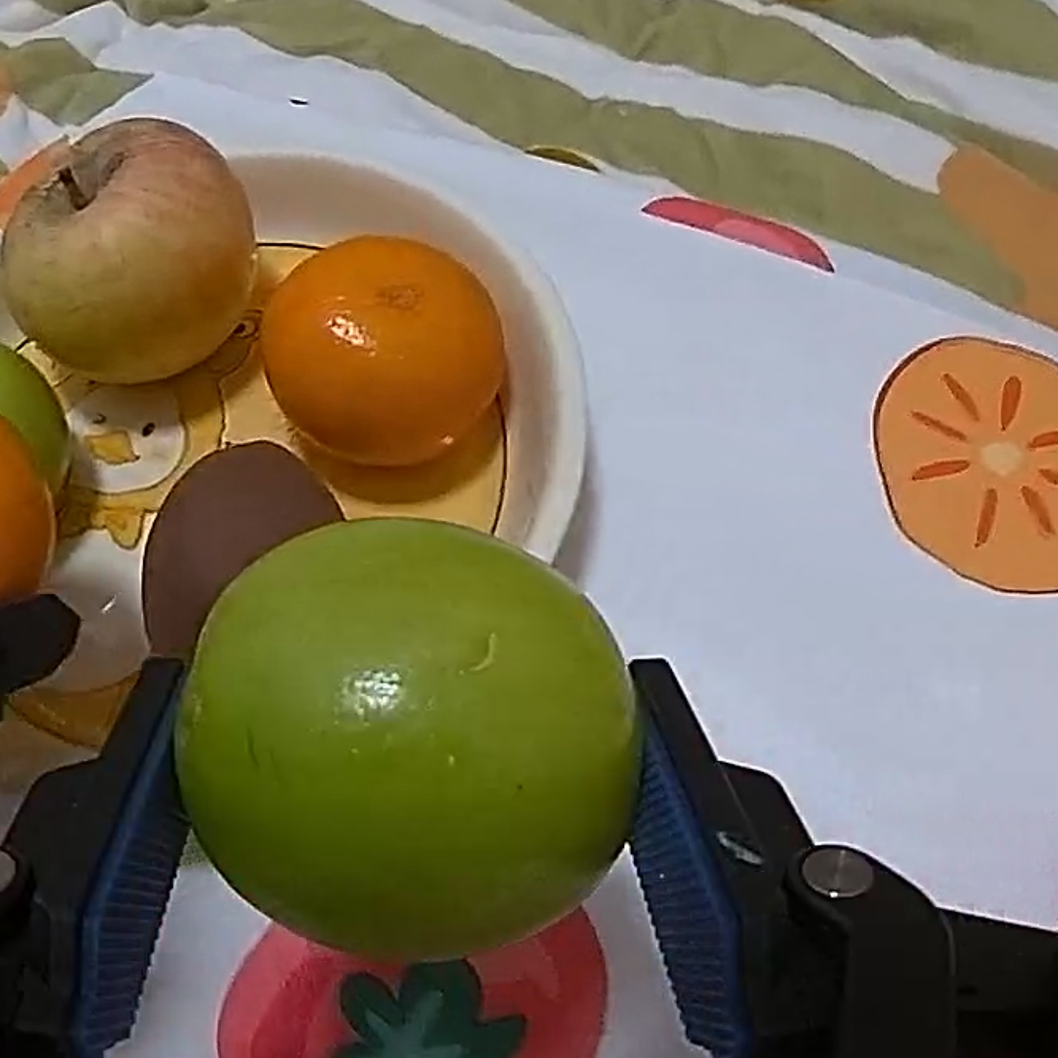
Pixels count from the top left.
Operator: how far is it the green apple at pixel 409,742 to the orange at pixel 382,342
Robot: The vector from the green apple at pixel 409,742 to the orange at pixel 382,342 has a length of 13.8 centimeters.
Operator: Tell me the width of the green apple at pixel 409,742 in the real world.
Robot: Edge to edge, the green apple at pixel 409,742 spans 4.9 centimeters.
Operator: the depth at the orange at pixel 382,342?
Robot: The orange at pixel 382,342 sits 21.9 centimeters from the camera.
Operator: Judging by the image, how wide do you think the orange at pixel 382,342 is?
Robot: For the orange at pixel 382,342, the width is 5.7 centimeters.
